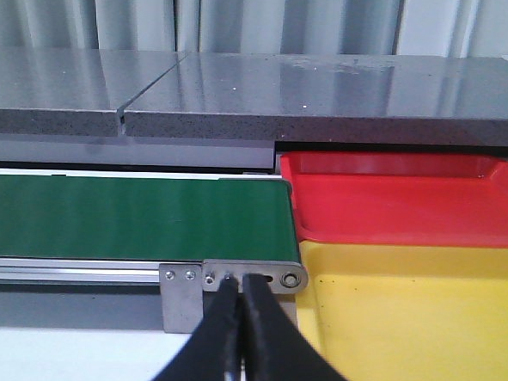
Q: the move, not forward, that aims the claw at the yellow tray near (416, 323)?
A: right by 5.7 in, down by 6.2 in
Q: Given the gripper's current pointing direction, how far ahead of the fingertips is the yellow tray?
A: 8.0 in
